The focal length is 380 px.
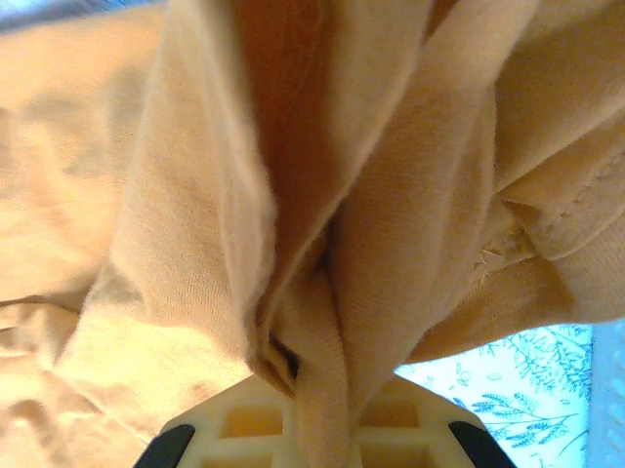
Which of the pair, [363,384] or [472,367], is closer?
[363,384]

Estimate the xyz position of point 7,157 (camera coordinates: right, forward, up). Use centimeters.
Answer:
(-13.7, 16.7, 3.4)

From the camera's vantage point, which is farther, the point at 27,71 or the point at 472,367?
the point at 472,367

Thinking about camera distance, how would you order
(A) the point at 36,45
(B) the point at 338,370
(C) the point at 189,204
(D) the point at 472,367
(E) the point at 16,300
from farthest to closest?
(D) the point at 472,367 > (E) the point at 16,300 > (A) the point at 36,45 > (C) the point at 189,204 > (B) the point at 338,370

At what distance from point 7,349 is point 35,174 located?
0.277 feet

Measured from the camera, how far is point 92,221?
17.6 cm

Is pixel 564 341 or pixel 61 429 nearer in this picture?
pixel 61 429

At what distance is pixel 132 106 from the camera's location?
6.37 inches

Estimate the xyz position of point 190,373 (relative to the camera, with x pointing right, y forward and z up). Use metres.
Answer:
(-0.056, 0.172, -0.064)

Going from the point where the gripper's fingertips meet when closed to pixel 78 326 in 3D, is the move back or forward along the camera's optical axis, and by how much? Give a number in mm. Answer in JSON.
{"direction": "forward", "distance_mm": 77}

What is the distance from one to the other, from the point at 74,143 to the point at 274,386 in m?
0.153

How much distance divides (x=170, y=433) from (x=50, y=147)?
0.519 feet

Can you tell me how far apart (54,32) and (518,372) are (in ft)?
0.905

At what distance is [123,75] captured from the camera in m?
0.159

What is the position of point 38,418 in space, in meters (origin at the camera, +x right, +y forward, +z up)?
(-0.135, 0.183, -0.090)

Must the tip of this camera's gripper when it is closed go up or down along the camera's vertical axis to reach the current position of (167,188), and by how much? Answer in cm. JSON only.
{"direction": "up", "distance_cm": 5.1}

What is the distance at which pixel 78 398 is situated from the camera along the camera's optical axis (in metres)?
0.186

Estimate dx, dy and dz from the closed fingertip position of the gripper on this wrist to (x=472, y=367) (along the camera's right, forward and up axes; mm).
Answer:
(84, 113, -37)

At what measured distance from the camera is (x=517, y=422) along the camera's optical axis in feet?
0.705

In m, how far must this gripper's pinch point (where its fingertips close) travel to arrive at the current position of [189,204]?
0.070

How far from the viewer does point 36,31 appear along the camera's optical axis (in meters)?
0.153

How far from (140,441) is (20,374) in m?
0.065

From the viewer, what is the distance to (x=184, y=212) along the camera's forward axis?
126 mm

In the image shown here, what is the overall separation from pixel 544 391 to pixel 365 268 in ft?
0.656

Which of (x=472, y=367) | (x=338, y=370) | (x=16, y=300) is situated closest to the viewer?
(x=338, y=370)

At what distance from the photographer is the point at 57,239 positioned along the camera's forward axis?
17.5 centimetres

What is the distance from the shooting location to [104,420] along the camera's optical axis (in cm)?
18.8
